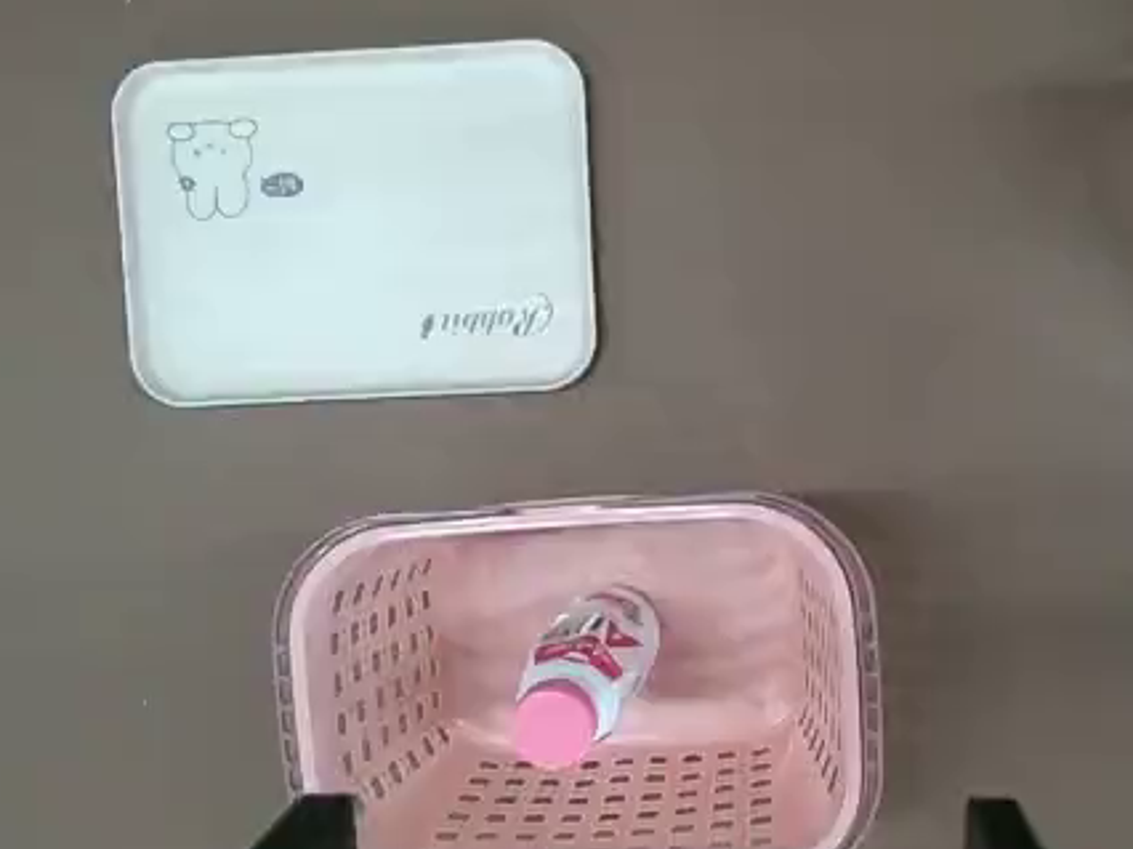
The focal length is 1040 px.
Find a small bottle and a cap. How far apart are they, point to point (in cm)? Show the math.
Small bottle: pixel (591, 661), depth ≈ 51.8 cm
Cap: pixel (554, 730), depth ≈ 47.6 cm
Gap in the image plane ≈ 2.7 cm
Depth gap = 51.8 - 47.6 = 4.2 cm
Straight-line distance = sqrt(gap in the image plane^2 + depth gap^2) = sqrt(2.7^2 + 4.2^2) = 5.0 cm
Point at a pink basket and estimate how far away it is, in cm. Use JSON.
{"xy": [738, 775], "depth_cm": 62.9}
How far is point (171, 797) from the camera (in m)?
0.70
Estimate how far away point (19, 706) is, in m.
0.69
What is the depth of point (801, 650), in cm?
66.2
